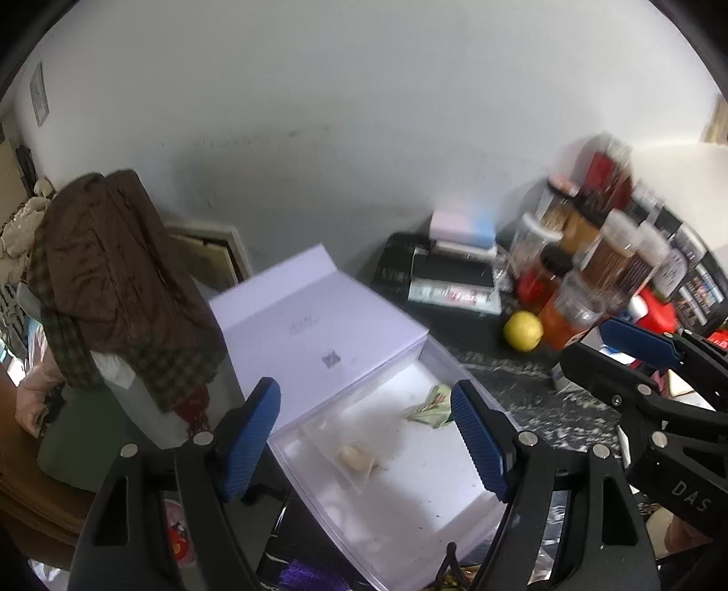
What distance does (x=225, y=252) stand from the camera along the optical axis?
73.7cm

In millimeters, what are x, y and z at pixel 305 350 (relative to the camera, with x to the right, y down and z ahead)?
(-70, 52, 335)

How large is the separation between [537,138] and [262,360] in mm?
522

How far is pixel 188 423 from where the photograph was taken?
1.791 ft

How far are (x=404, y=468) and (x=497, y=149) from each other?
477 millimetres

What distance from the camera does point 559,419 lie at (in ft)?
0.988

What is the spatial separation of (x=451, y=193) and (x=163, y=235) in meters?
0.671

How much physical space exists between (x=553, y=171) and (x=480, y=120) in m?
0.148

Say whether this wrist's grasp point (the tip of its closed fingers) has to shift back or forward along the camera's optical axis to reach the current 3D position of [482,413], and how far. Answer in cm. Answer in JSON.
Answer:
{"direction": "back", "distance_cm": 3.9}

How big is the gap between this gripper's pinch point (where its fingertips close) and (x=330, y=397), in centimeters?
16.2

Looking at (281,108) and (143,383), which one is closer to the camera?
(281,108)

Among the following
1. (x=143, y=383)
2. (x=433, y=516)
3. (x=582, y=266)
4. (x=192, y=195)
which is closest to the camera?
(x=433, y=516)

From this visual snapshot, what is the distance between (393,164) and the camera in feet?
1.469

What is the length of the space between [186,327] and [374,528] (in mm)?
657

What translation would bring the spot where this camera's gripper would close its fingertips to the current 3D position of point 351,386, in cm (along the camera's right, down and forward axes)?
(-1.2, 4.9, 15.9)

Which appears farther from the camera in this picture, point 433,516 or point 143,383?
point 143,383

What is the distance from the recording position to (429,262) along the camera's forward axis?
18.54 inches

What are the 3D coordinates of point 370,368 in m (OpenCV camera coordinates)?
(0.008, 0.065, 0.298)

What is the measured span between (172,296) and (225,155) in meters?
0.383

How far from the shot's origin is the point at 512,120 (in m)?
0.314

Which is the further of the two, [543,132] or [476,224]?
[476,224]

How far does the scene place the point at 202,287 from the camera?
71.5 cm

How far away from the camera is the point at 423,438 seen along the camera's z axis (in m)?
0.299

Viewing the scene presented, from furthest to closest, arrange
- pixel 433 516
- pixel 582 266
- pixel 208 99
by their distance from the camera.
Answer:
pixel 208 99, pixel 582 266, pixel 433 516

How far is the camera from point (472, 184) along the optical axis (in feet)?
1.404

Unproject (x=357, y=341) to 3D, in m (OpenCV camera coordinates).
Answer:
(-0.007, 0.040, 0.331)

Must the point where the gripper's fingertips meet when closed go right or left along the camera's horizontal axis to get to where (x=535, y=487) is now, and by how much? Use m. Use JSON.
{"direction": "right", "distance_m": 0.045}
